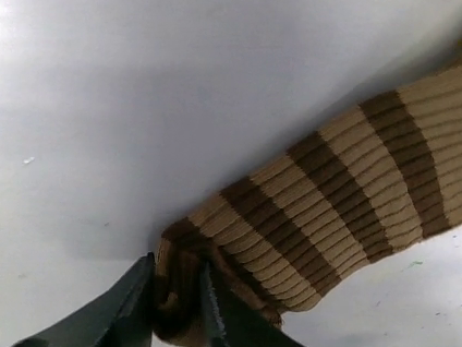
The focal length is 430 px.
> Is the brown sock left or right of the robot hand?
right
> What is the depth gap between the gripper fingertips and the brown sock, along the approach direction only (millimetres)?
22
